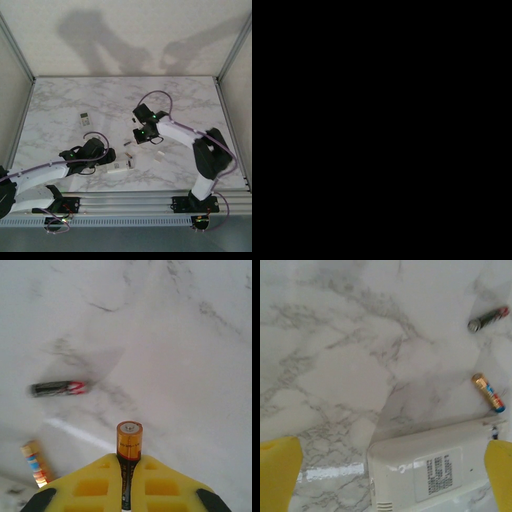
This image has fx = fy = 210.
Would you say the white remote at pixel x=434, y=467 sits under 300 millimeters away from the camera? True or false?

true

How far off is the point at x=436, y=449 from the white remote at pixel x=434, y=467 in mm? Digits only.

12

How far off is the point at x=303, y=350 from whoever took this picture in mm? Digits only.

123

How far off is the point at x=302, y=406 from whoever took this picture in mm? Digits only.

124

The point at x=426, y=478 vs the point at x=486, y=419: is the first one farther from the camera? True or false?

false

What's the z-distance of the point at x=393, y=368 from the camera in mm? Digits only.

146

